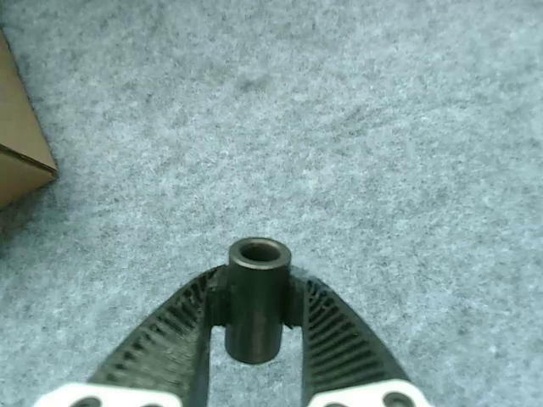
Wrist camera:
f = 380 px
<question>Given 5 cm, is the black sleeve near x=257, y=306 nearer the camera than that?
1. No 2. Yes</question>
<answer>1</answer>
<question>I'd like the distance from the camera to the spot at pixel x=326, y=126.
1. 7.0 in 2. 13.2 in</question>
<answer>1</answer>
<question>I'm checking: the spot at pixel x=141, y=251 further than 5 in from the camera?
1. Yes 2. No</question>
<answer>1</answer>
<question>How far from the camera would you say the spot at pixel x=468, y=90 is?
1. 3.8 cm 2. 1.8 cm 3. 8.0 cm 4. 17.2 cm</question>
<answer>4</answer>
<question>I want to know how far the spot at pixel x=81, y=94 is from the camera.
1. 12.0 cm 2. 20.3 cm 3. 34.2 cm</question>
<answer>2</answer>
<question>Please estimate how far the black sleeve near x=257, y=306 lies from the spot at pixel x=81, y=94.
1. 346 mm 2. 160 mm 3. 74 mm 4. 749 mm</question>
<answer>2</answer>
